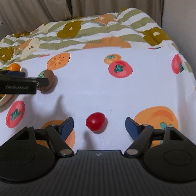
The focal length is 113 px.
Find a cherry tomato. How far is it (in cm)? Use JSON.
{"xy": [95, 121], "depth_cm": 18.1}
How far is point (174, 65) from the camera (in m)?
0.24
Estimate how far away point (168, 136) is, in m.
0.07
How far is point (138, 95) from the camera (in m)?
0.22
